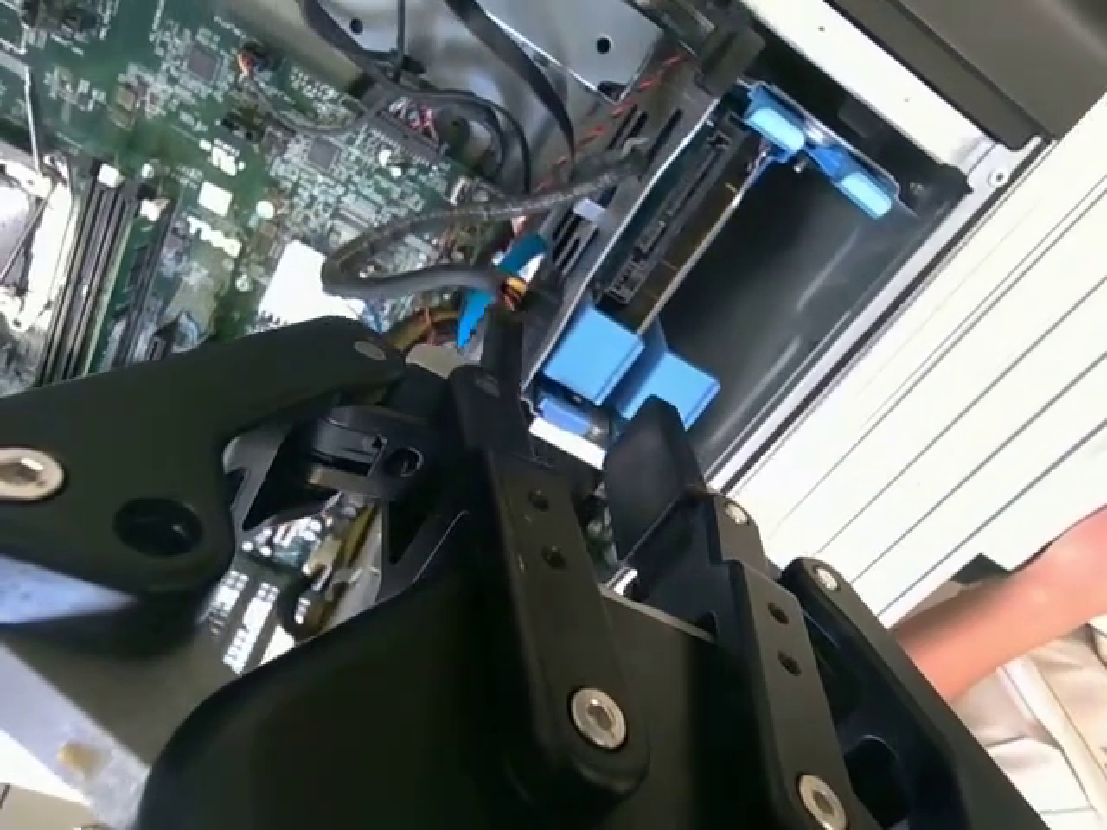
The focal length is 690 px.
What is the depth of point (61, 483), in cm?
6.5
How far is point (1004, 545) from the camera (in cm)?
59.7
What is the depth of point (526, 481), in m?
0.093
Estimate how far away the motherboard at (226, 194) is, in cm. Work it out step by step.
Actual span ≈ 18.9 cm
Edge pixels: (70, 194), (471, 194)
Span in pixels = 471 - 70 = 401 px
Depth = focal length · actual span / span in pixels = 690 · 18.9 / 401 = 32.5 cm
